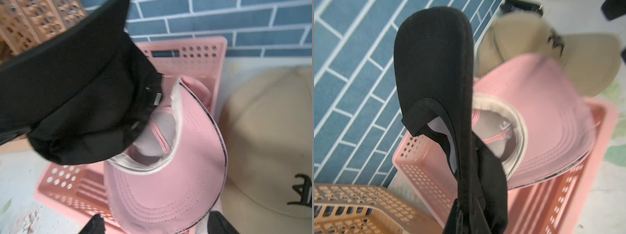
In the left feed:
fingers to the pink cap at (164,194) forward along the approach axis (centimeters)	8.4
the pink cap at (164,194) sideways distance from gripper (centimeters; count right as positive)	1.4
